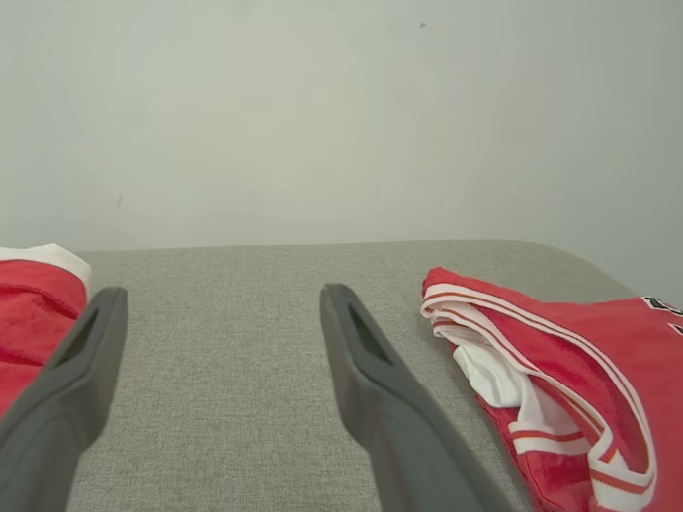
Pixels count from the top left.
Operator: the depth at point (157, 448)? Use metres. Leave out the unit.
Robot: 0.231
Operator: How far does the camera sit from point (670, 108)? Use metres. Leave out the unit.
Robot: 0.705
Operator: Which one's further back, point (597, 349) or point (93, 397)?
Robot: point (597, 349)
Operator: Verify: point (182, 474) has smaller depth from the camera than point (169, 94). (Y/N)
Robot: Y
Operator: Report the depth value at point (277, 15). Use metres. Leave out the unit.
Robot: 0.567
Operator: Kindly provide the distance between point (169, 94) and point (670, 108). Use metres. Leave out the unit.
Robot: 0.634
